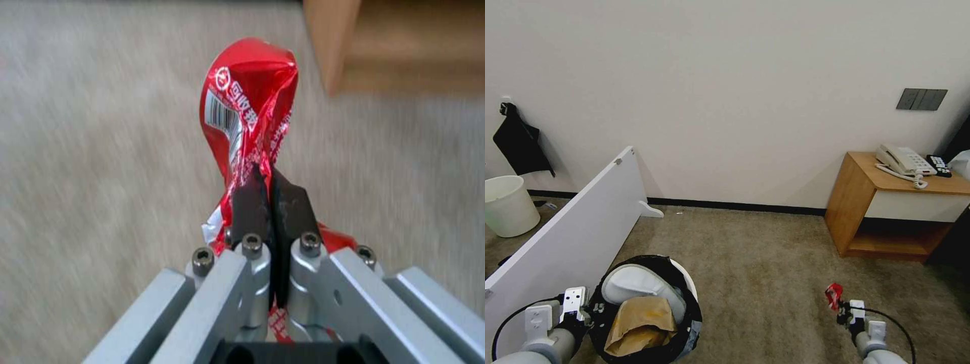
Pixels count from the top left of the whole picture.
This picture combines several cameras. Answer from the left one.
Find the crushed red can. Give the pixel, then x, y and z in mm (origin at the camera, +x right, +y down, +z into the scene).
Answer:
(248,106), at (3, -31, 135)

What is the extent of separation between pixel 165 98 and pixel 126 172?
154mm

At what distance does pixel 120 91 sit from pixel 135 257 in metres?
0.299

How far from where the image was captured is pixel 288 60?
13.3 centimetres

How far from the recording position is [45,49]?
578mm

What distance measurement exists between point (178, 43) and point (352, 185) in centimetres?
47.4

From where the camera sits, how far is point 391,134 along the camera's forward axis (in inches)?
17.26

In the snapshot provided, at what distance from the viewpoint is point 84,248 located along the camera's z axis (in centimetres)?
31.9

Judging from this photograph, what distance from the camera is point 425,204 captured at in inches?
14.24

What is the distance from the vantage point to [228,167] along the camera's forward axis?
0.146m

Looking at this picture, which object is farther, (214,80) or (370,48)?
(370,48)

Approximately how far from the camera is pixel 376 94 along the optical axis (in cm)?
49.5

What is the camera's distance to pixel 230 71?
0.436ft

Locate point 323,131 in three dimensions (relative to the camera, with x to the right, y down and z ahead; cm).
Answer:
(14.5, -6.9, 44.3)

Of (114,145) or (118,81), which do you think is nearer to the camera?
(114,145)

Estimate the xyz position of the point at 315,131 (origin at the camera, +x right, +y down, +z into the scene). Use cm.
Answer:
(12.9, -6.8, 44.2)

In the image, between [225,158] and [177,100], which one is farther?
[177,100]

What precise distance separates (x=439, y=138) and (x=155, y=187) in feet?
1.606
